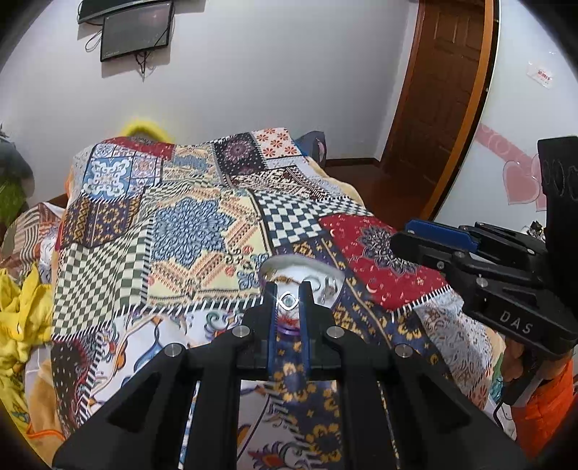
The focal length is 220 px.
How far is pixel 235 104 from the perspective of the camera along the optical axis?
1178mm

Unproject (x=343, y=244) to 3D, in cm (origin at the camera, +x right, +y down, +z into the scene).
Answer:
(8.1, 1.7, 32.6)

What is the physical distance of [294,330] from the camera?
19.9cm

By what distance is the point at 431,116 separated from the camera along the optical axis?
1.366m

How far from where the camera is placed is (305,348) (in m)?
0.075

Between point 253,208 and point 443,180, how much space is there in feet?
3.527

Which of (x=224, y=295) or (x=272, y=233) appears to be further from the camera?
(x=272, y=233)

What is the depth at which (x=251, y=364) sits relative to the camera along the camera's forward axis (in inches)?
2.60

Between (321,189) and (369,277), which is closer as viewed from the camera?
(369,277)

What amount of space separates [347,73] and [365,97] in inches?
11.99

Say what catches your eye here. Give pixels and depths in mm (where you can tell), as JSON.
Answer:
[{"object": "brown door", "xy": [440, 101], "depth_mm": 1229}, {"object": "small silver ring", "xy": [288, 300]}, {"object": "patchwork bedspread", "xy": [188, 231], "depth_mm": 290}, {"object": "purple heart-shaped tin", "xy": [325, 289], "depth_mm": 240}]

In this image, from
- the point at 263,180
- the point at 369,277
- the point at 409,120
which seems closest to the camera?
the point at 369,277

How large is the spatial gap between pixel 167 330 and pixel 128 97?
1305 millimetres

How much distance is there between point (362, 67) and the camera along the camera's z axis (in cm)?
132.1

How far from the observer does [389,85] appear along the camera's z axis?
1.537 meters

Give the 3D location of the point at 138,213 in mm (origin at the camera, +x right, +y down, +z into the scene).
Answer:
(-288, -37, 354)

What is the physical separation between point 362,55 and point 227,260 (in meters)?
1.823

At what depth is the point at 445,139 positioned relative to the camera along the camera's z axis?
4.325 feet
